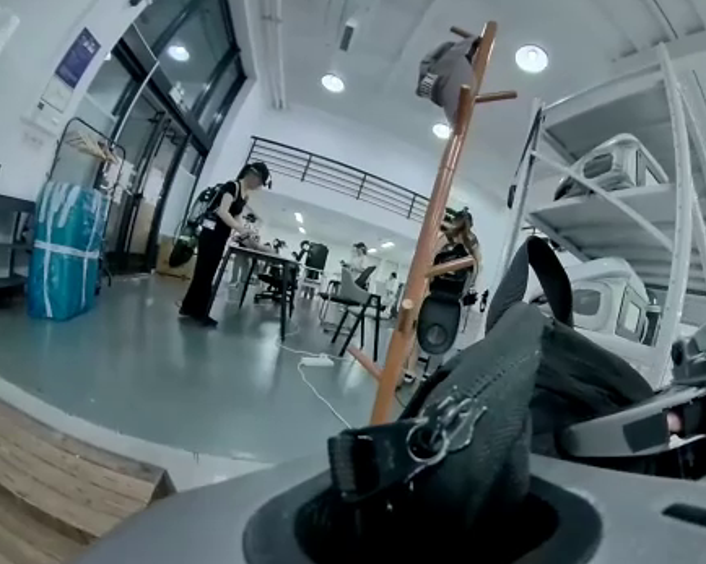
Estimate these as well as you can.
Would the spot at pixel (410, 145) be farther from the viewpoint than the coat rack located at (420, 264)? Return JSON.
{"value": true}
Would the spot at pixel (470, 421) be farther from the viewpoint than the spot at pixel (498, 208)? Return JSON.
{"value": false}
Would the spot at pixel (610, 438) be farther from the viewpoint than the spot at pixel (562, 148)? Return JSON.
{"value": false}
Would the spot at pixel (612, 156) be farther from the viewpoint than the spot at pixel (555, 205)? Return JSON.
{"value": false}
